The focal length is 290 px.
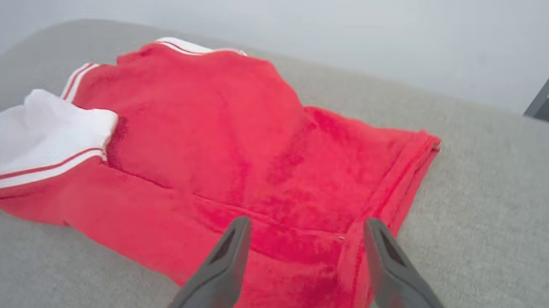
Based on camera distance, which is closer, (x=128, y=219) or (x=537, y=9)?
(x=128, y=219)

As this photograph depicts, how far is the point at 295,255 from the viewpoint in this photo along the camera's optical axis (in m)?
0.196

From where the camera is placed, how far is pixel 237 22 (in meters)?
0.626

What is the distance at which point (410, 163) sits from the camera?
234 mm

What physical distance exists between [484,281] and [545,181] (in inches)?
4.90

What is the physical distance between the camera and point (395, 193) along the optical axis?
22.0 cm

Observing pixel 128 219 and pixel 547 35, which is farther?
pixel 547 35

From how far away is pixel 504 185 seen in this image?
22.8cm

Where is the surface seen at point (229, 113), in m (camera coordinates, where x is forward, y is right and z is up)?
(0.297, -0.044, 0.040)

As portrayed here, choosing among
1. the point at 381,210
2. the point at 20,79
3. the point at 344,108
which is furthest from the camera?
the point at 20,79

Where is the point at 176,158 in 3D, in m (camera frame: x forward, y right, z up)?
(0.275, -0.089, -0.005)

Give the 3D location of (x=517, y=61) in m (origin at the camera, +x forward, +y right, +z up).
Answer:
(0.438, 0.396, 0.153)

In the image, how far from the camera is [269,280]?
182 millimetres

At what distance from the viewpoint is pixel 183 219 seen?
0.731 feet

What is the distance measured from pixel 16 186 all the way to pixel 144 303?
0.166 m

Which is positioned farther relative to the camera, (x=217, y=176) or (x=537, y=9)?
(x=537, y=9)

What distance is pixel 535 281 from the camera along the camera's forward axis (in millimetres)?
175

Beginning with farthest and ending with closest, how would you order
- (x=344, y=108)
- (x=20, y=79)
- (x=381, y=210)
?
(x=20, y=79) → (x=344, y=108) → (x=381, y=210)

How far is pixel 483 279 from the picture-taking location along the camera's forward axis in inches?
7.08

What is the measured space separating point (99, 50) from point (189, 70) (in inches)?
7.95

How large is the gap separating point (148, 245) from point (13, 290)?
12.1cm

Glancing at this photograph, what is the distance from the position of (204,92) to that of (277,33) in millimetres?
334

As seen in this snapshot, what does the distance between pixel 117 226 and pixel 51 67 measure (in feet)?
1.130
